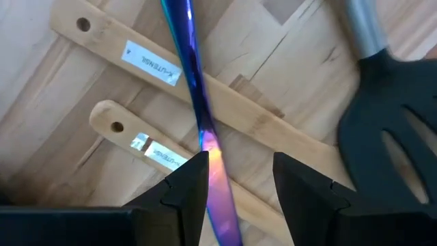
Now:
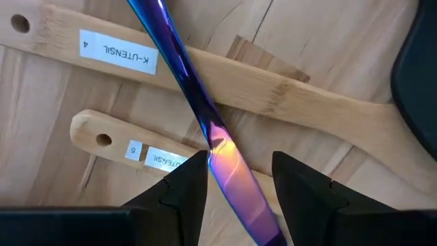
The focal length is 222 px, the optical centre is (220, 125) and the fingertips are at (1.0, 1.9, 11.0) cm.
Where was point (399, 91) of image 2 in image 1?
[341, 138]
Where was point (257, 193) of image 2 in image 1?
[229, 199]
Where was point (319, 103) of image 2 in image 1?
[287, 135]
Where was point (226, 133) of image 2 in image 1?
[216, 142]
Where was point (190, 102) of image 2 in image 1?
[195, 113]
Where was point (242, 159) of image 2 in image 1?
[223, 166]
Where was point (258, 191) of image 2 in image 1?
[230, 198]
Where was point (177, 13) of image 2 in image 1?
[202, 48]
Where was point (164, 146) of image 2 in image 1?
[165, 143]
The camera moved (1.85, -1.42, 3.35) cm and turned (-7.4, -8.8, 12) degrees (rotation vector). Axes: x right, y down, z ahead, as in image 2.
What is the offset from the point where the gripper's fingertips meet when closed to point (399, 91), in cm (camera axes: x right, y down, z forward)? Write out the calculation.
In image 1: (341, 138)
Lens distortion: small
With the camera's turn undone = (341, 138) rotated by (7.4, 8.8, -12) degrees = (388, 77)
Shift in y = 77 - 91 = -14 px
Pixels from centre = 77 - 125 = -48 px
Depth = (focal length · move down - pixels from centre · move ahead) / shift = (222 · (-1.42) - (-48) · 3.35) / (-14) = (-315.24 - (-160.8)) / (-14) = -154.44 / (-14) = 11.0 cm
Right of the camera = (x - centre x) · depth / focal length = (399 - 220) · 11.0 / 222 = 8.9 cm
Down from the camera = (y - centre y) · depth / focal length = (91 - 125) · 11.0 / 222 = -1.7 cm
From the fingertips = (right, down, depth) - fingertips = (8.9, -1.7, 11.0) - (1.0, 1.9, 11.0) = (7.9, -3.6, 0.0) cm
Between the fingers? no
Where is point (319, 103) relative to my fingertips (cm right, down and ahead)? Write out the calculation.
In image 1: (287, 135)
Lens distortion: small
With the camera's turn undone = (287, 135) rotated by (7.4, 8.8, -12) degrees = (324, 87)
Shift in y = 87 - 103 = -16 px
Pixels from centre = 87 - 125 = -38 px
Depth = (focal length · move down - pixels from centre · move ahead) / shift = (222 · (-1.42) - (-38) · 3.35) / (-16) = (-315.24 - (-127.3)) / (-16) = -187.94 / (-16) = 11.7 cm
Right of the camera = (x - centre x) · depth / focal length = (319 - 220) · 11.7 / 222 = 5.2 cm
Down from the camera = (y - centre y) · depth / focal length = (103 - 125) · 11.7 / 222 = -1.2 cm
From the fingertips = (right, down, depth) - fingertips = (5.2, -1.2, 11.7) - (1.0, 1.9, 11.0) = (4.2, -3.1, 0.7) cm
Between the fingers? no
